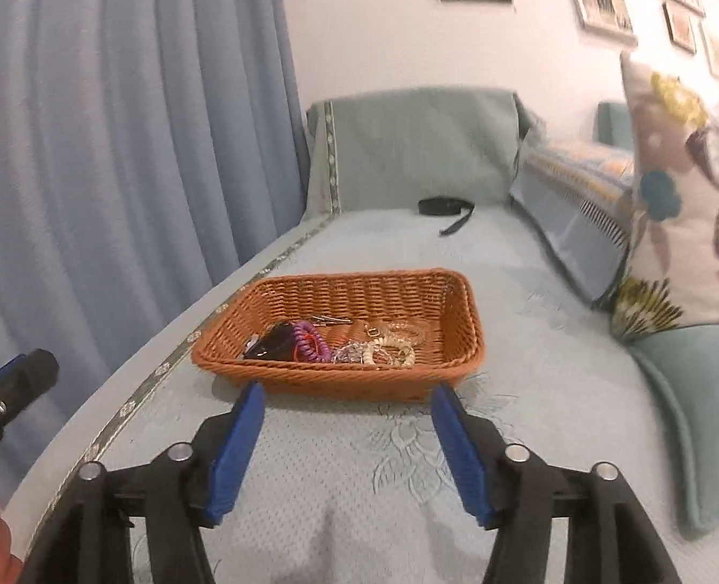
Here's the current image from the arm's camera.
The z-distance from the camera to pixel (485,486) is 63 mm.
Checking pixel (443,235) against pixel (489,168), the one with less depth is pixel (443,235).
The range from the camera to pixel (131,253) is 534 mm.
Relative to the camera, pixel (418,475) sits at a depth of 231 mm.
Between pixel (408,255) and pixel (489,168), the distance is 614 mm.
